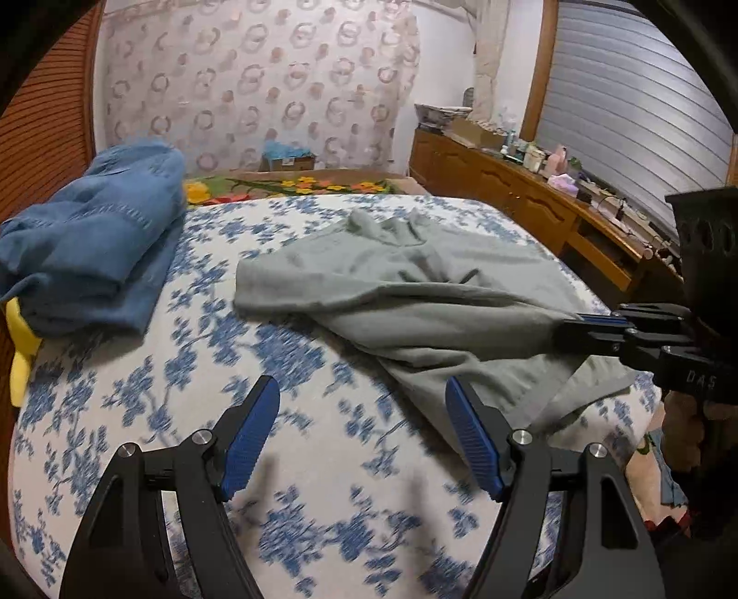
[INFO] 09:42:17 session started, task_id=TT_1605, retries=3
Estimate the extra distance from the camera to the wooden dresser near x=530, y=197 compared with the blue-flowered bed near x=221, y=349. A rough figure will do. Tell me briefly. 102 cm, approximately.
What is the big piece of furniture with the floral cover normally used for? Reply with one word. Sleeping
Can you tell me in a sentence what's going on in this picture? Black grippers with blue pads are at a bed with a blue floral cover, where a grey-green garment is spread out and folded denim sits to the left.
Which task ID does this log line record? The task ID is TT_1605.
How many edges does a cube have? A cube has 12 edges.
